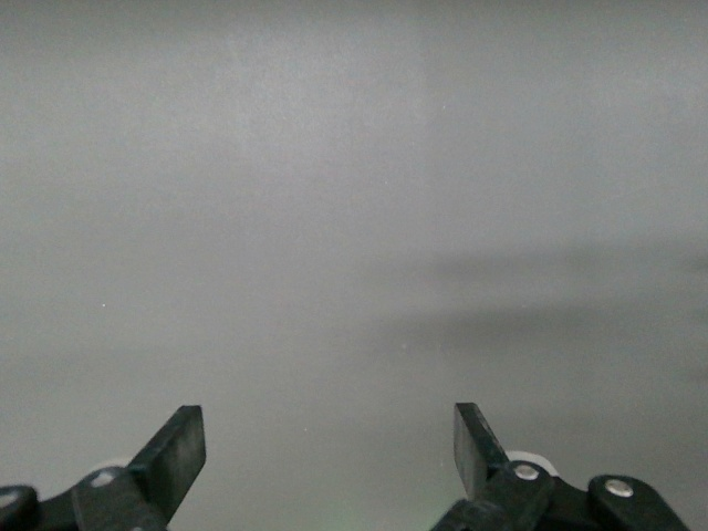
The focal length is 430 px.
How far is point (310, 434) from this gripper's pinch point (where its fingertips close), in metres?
0.462

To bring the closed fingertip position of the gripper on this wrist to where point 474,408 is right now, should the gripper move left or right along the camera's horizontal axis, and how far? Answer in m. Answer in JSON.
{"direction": "right", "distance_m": 0.048}

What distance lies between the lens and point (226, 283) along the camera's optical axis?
21.49 inches

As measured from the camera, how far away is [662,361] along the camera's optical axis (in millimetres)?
538

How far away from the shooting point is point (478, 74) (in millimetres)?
471

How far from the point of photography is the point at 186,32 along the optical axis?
478mm

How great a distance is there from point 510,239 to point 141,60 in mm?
478

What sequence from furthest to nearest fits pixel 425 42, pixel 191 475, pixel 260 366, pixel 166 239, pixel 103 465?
pixel 103 465 → pixel 260 366 → pixel 166 239 → pixel 425 42 → pixel 191 475

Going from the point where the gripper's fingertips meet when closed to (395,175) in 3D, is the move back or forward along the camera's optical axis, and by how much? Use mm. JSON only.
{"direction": "forward", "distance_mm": 338}

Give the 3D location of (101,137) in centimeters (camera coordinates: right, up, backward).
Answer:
(-30.8, 15.9, -51.1)

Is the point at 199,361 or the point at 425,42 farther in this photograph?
the point at 199,361

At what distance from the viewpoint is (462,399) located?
56.7 centimetres

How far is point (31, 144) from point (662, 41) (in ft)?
2.395

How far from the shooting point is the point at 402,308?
0.541 metres

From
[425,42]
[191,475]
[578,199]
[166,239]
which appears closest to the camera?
[191,475]

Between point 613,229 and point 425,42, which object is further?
point 613,229

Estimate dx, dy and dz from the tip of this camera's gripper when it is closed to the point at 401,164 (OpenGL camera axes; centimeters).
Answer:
(6.1, 18.5, -33.4)

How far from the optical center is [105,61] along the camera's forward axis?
490mm

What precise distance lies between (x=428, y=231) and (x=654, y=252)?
0.270 meters

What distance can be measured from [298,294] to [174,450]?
419mm

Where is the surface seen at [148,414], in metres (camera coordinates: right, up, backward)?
(-0.293, -0.203, -0.599)

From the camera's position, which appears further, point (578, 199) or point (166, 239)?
point (166, 239)

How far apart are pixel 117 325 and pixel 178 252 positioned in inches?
5.41

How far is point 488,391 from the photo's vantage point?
1.841 feet

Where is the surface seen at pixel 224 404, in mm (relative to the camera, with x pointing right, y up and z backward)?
(-184, -185, -588)

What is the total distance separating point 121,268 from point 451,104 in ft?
1.492

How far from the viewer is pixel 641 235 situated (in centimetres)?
50.3
